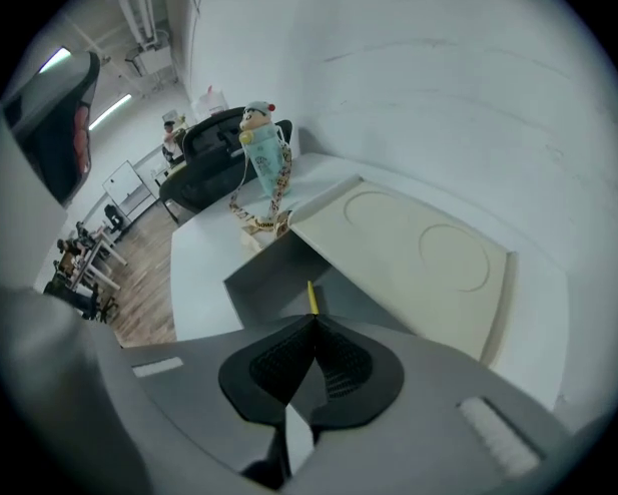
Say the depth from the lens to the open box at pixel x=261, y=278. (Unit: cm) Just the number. 21
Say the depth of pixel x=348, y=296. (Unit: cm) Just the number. 18
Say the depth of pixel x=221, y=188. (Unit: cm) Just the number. 46
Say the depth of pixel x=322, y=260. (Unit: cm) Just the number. 22
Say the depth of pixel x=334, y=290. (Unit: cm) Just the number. 19
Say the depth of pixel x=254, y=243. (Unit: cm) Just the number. 26
